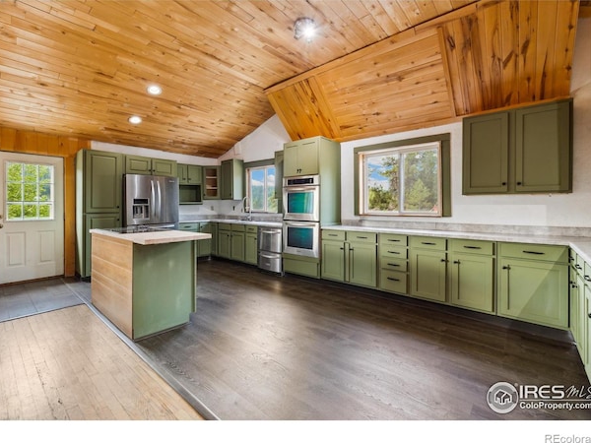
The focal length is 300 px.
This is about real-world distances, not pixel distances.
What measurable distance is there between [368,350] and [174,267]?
77.4 inches

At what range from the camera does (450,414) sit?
5.72 feet

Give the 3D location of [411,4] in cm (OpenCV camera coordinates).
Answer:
(111, -208, 287)

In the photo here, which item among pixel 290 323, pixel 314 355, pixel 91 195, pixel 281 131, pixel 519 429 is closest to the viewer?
pixel 519 429

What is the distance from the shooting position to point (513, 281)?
9.67 feet

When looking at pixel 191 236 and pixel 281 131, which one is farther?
pixel 281 131

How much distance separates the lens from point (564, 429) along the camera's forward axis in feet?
5.30

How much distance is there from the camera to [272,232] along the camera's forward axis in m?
5.30

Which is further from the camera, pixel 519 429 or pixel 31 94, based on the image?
pixel 31 94

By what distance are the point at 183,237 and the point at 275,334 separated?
1.25 metres

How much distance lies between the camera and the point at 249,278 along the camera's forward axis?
5027 millimetres

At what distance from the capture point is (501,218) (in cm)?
353

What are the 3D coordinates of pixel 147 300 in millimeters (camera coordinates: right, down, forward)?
(-1374, 734, 2747)

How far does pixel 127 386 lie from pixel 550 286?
3.59 m

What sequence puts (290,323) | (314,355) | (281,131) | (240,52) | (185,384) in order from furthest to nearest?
(281,131) → (240,52) → (290,323) → (314,355) → (185,384)

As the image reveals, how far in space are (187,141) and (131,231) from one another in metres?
3.44

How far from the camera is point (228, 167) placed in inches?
264

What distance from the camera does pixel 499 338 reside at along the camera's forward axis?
2.78 m

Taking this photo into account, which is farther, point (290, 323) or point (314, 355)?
point (290, 323)

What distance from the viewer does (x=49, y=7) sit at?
283cm

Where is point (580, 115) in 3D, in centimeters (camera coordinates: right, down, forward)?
(288, -107, 305)

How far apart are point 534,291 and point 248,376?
2719 mm

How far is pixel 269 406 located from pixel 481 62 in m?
3.81
